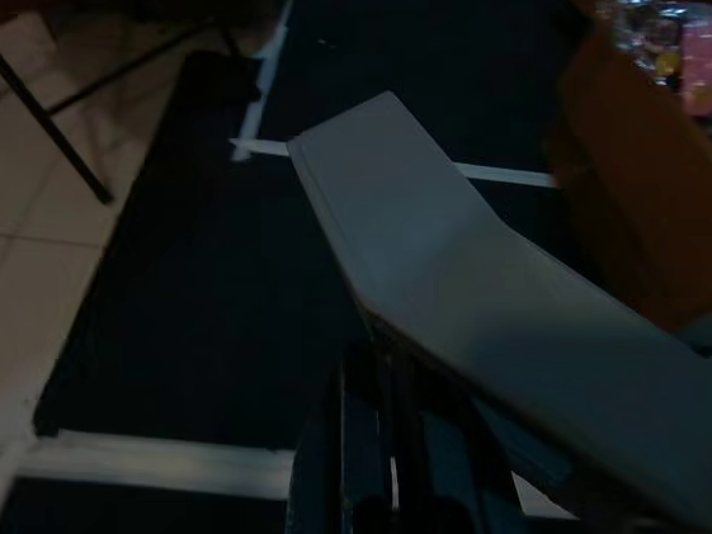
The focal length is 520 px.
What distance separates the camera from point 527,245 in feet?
0.33

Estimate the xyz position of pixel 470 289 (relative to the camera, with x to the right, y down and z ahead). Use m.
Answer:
(0.019, 0.004, 0.086)

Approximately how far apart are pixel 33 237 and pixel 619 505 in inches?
40.50

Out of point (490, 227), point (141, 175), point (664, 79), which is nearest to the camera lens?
point (490, 227)

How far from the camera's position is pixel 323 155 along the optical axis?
116mm

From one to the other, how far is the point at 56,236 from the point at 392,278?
972 mm

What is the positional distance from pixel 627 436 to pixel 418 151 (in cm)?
6.8

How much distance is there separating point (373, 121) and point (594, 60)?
822 mm

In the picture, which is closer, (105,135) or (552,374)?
(552,374)

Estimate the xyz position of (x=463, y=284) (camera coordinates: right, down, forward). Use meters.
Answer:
(0.018, 0.003, 0.087)

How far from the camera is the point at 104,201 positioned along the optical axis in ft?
3.04

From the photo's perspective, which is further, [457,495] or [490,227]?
[490,227]

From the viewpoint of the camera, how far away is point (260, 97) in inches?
42.94

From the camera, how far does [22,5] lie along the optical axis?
602 millimetres

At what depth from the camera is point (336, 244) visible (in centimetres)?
9.5

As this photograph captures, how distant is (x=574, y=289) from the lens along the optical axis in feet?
0.29

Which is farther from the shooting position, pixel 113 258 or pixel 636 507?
pixel 113 258

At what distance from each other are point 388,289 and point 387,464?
2.9 cm

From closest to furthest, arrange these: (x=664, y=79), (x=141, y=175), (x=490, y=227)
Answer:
(x=490, y=227) → (x=664, y=79) → (x=141, y=175)

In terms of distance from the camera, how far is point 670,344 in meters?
0.08

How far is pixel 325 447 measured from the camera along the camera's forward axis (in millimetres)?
73

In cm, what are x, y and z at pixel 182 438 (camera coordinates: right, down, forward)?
(-25.1, 24.8, 73.7)

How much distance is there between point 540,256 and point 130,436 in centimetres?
77.5
